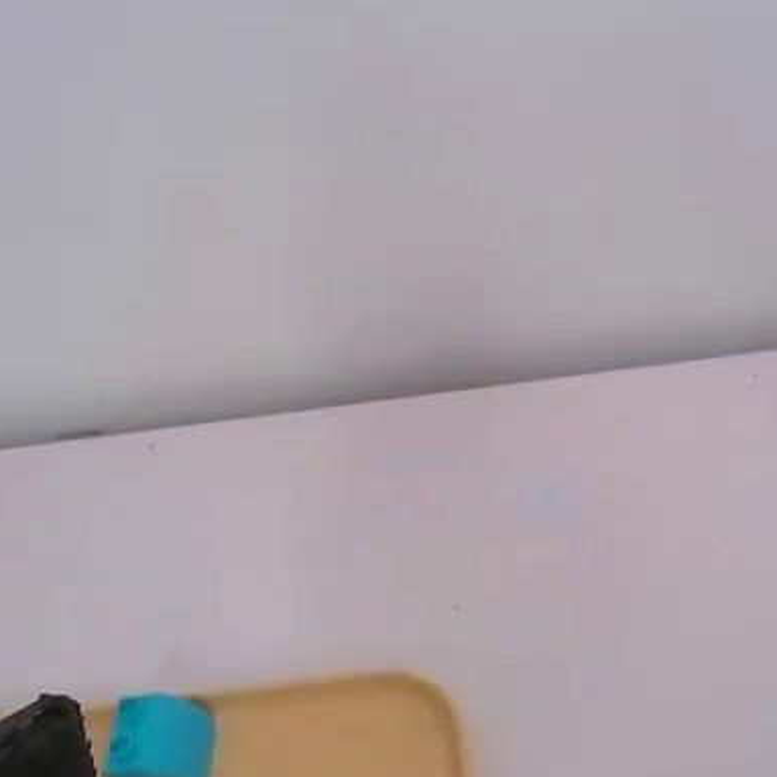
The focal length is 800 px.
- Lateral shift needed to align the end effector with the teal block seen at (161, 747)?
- Left by 120 millimetres.
